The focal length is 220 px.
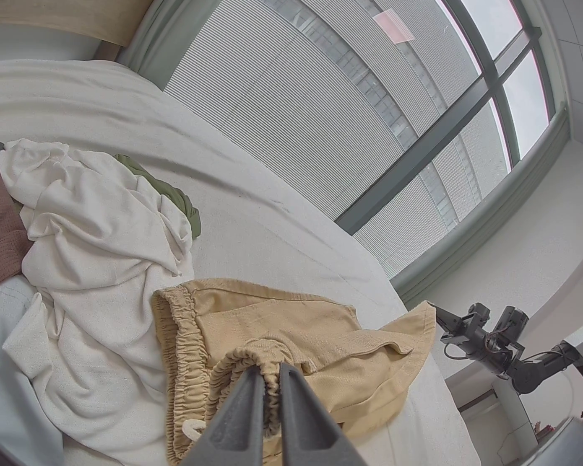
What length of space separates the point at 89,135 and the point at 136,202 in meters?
0.22

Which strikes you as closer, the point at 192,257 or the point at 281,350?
the point at 281,350

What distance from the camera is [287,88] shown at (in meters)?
1.01

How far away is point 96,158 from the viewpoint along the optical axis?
0.677 ft

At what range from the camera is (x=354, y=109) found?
1142 millimetres

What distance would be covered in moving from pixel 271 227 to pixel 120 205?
366 millimetres

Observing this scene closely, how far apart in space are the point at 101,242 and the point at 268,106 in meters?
1.13

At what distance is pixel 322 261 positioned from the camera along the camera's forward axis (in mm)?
602

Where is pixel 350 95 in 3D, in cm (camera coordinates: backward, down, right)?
(-109.1, -76.2, 33.4)

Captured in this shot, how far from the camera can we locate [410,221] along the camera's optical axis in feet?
4.98

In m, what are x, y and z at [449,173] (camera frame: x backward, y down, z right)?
(-1.376, -0.441, 1.140)

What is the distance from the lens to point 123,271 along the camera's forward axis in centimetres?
13.4

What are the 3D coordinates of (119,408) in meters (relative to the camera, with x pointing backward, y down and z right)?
(-0.088, 0.115, -0.111)

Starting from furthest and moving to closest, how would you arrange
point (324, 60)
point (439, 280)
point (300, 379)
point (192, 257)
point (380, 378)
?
point (439, 280) → point (324, 60) → point (192, 257) → point (380, 378) → point (300, 379)

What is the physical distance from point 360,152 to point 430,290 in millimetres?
1382

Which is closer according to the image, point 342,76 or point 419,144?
point 342,76

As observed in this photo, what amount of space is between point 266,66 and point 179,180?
93.1cm

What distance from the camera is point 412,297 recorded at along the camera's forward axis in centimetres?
179.4

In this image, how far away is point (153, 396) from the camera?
0.362 feet

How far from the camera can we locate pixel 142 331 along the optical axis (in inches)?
4.85

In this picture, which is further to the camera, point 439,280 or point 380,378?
point 439,280

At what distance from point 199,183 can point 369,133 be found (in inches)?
46.01

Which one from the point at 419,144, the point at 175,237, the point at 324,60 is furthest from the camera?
the point at 419,144
